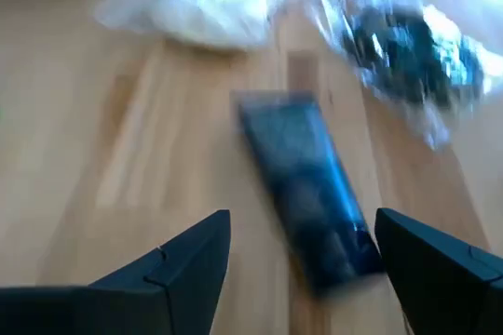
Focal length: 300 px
If the camera's view of one object were obstructed by the other after lining them up, which would be getting obstructed, the dark navy tube at pixel x=308, y=190 or the white soft packet at pixel x=185, y=19? Answer: the white soft packet
If you slide a card upward over the picture from the bottom, which of the dark navy tube at pixel x=308, y=190 or the white soft packet at pixel x=185, y=19 disappears later? Answer: the white soft packet
Suppose a light puff of air blows the dark navy tube at pixel x=308, y=190 slightly toward the camera's left. Do the dark navy tube at pixel x=308, y=190 and the white soft packet at pixel x=185, y=19 end up closer together or further apart? Answer: closer together
If the photo were read like a map with north at the top, which of the white soft packet at pixel x=185, y=19 or the dark navy tube at pixel x=308, y=190 would be further north? Answer: the white soft packet
By the rule that equal-sized things look smaller with distance, which of two equal-sized objects at these positions would seem largest, the white soft packet at pixel x=185, y=19 or the dark navy tube at pixel x=308, y=190? Answer: the dark navy tube
If columns are counted from the image's right edge, is the white soft packet at pixel x=185, y=19's column number minus the dark navy tube at pixel x=308, y=190's negative or positive? Answer: positive
